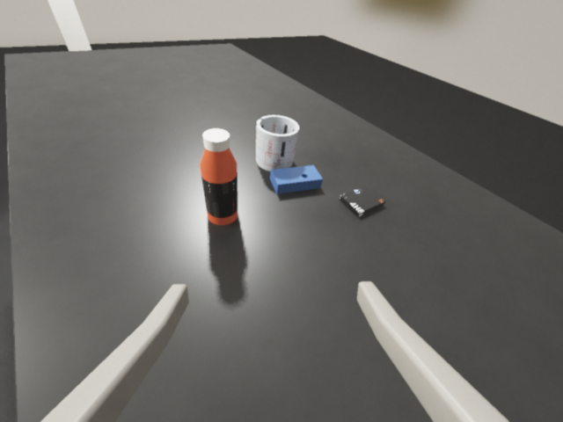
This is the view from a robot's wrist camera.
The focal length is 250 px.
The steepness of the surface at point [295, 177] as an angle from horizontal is 0°.
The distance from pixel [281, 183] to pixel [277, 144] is 3 inches.
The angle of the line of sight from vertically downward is 45°.
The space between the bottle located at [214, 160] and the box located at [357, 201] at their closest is 7 inches.
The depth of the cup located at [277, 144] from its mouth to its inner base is 3 inches.
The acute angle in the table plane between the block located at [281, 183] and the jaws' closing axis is 16°.
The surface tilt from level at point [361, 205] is 0°.
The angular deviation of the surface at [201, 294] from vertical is 90°.
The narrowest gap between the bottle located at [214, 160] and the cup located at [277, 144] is 4 inches.
